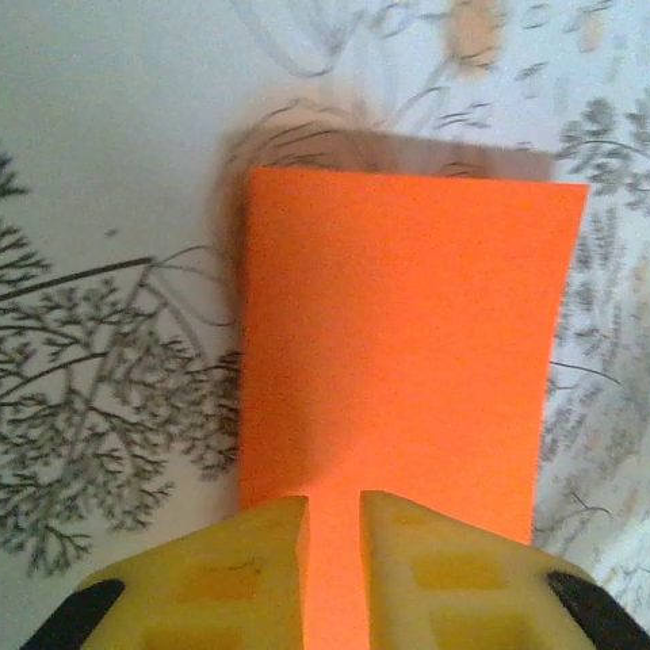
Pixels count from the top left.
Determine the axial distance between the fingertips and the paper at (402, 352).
Measured along the approach axis, the fingertips are short of the paper at (402, 352) by 0.012 meters.
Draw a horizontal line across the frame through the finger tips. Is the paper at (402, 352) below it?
No.
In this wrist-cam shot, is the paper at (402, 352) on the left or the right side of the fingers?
Measured against the claw, the paper at (402, 352) lies right.
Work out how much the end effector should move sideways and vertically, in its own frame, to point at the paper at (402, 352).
To center the paper at (402, 352) on the tool axis, the gripper moves 0.012 meters to the right and 0.027 meters up.
